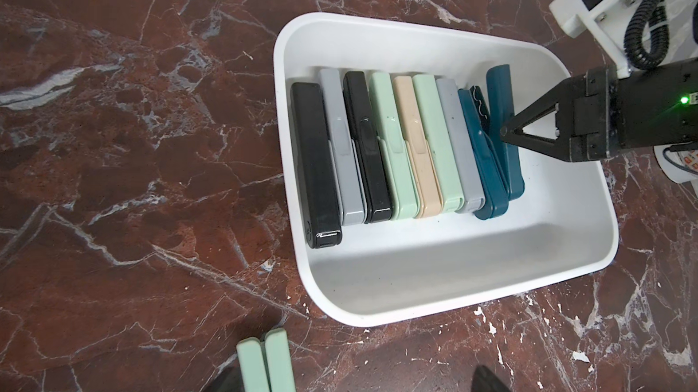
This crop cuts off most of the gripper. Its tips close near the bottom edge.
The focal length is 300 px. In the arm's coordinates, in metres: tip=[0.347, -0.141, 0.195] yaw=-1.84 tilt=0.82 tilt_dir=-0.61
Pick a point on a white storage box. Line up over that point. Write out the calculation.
White storage box: pixel (412, 267)
Spot straight below the gripper: (290, 338)
Error right in the picture ≈ 0.124 m
Error up in the picture ≈ 0.059 m
Picture right, in the arm's axes = (cos(yaw), sin(yaw)) = (cos(-1.84), sin(-1.84)) = (-0.266, -0.964)
Picture up, in the arm's axes = (-sin(yaw), cos(yaw)) = (0.964, -0.266)
Move = error right * picture right + error up * picture up = 0.124 * (-0.266, -0.964) + 0.059 * (0.964, -0.266) = (0.024, -0.135) m
New position = tip + move = (0.347, -0.141) + (0.024, -0.135) = (0.371, -0.276) m
Length of the move = sqrt(0.024^2 + (-0.135)^2) = 0.137 m
Lined up to begin with (within 0.02 m)? 0.137 >= 0.02, so no
